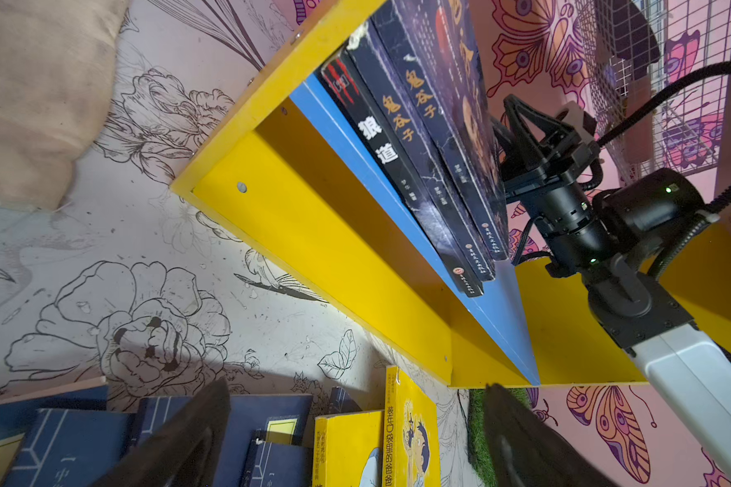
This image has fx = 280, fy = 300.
Which one, the dark book @ <365, 47> or the yellow book @ <412, 470>, is farther from the gripper's fingertips?
(A) the dark book (B) the yellow book
B
To get the dark book @ <365, 47> over to the cover @ <74, 441>, would it have to go right or left in the image?
(A) left (B) right
A
Which direction on screen, down or up, brings the cover @ <74, 441> to the dark book @ <365, 47>?
(A) down (B) up
B
Thinking about the yellow book @ <412, 470>, would the cover @ <74, 441> need to go farther away from the camera or closer to the camera to end up in the same spot?
(A) farther (B) closer
A
